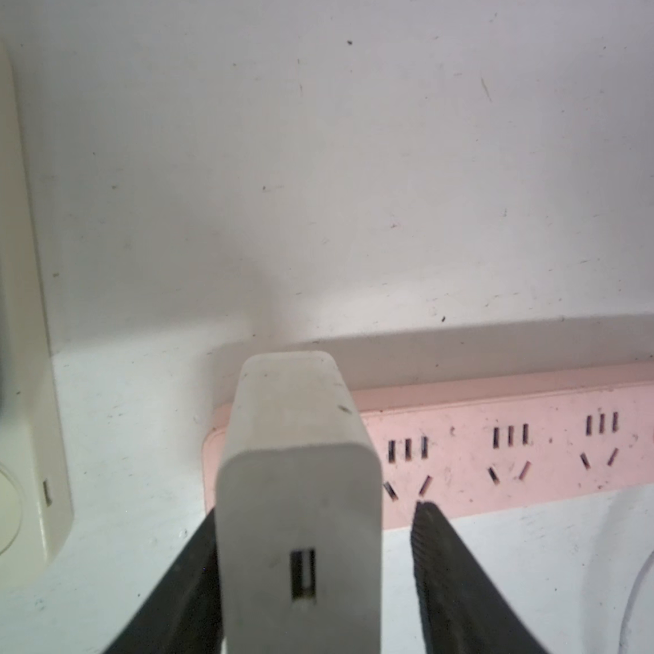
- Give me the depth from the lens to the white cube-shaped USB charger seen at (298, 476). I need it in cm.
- Around 7.0 centimetres.
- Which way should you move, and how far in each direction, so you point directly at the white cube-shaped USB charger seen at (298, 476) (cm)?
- 0.6 centimetres to the left; 3.0 centimetres up.
